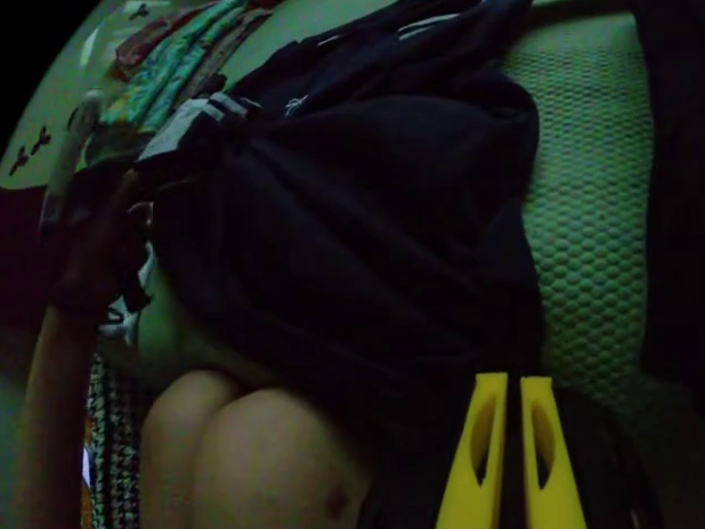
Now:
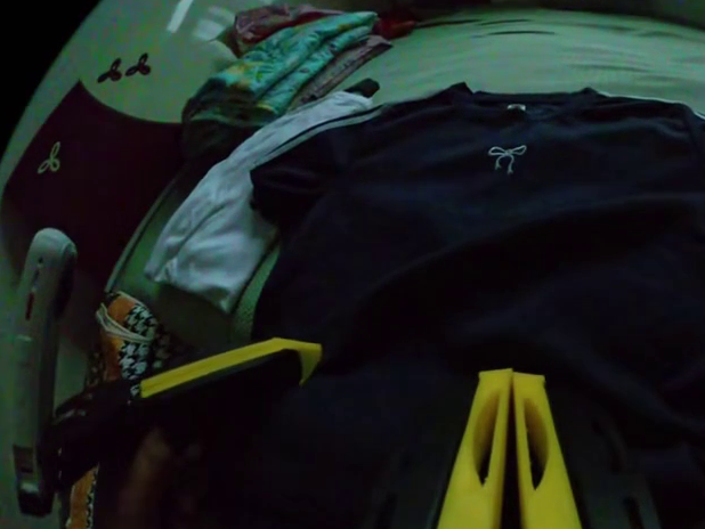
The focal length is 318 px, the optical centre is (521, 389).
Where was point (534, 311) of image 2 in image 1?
[271, 307]
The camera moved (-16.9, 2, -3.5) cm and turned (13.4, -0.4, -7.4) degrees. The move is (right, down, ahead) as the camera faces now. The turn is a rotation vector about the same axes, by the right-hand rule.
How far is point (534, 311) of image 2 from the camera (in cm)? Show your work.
In image 1: (271, 307)
Lens distortion: too large to triangulate
Estimated depth ≈ 21.7 cm
